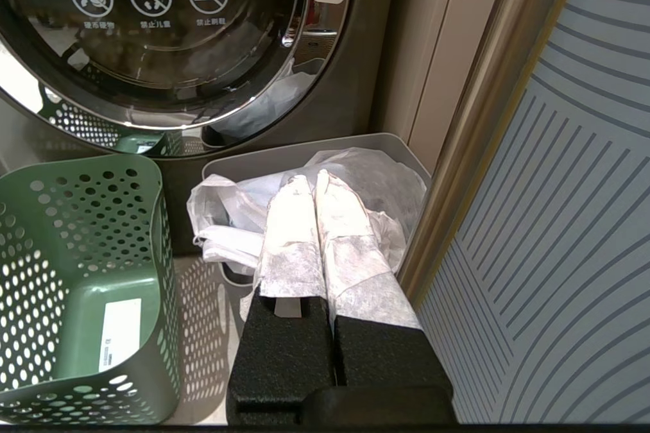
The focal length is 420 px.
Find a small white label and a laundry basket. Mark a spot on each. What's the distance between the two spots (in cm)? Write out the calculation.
Small white label: at (121, 313), depth ≈ 82.2 cm
Laundry basket: at (47, 350), depth ≈ 73.2 cm
Offset in the image plane ≈ 10.7 cm
Depth offset = 82.2 - 73.2 = 9.0 cm
Total distance = √(offset in the image plane² + depth offset²) = √(10.7² + 9.0²) = 14.0 cm
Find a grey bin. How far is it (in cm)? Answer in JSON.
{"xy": [241, 167], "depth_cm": 71.7}
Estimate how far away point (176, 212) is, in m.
0.831
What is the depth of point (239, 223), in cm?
59.2
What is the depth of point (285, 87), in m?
0.645
